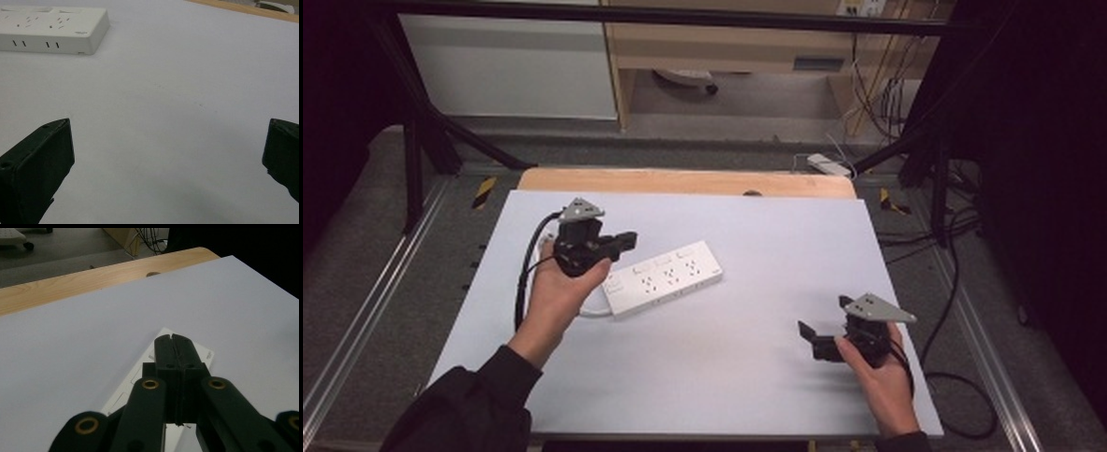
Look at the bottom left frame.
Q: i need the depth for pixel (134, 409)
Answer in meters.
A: About 0.06 meters from the camera.
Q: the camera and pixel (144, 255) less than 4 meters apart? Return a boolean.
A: true
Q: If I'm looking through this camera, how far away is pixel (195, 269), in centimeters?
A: I'd say 47 centimeters.
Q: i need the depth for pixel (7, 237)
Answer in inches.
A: 53 inches from the camera.
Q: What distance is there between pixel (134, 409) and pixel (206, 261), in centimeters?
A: Straight line: 56 centimeters.
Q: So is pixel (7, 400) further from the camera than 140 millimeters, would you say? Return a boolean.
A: true
